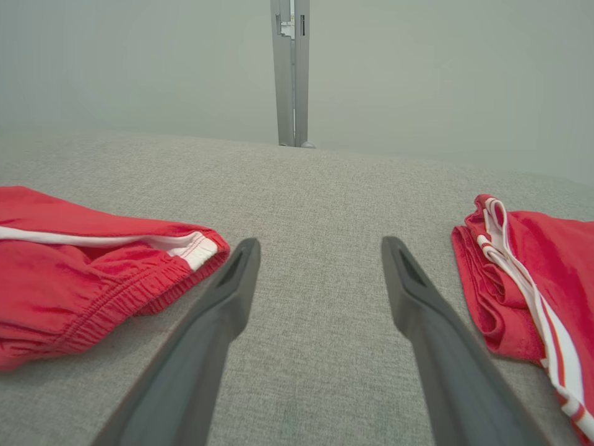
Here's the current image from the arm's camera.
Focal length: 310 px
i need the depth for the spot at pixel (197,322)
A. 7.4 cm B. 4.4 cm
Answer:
A
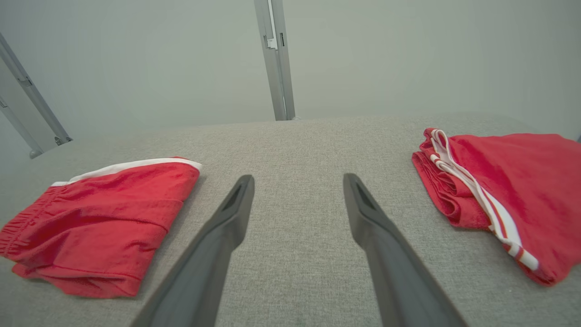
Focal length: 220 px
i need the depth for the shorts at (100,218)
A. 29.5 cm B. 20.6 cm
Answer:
B
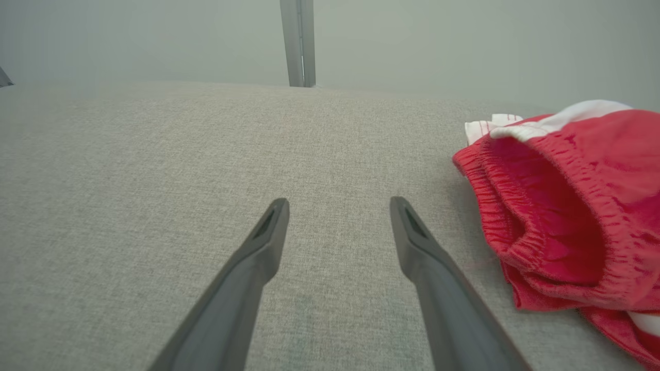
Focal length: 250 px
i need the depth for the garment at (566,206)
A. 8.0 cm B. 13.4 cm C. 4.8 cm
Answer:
B
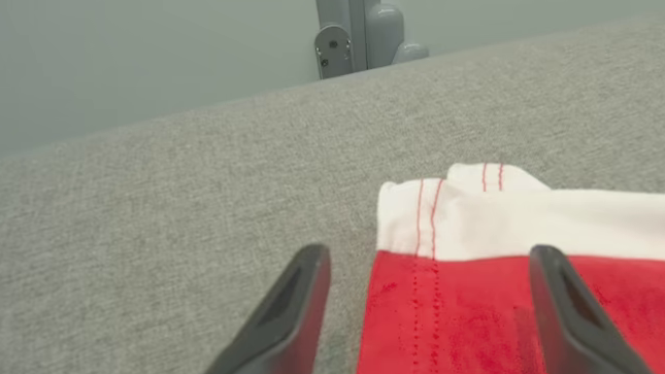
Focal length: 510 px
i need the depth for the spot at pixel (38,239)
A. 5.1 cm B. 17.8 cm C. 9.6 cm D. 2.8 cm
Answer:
B
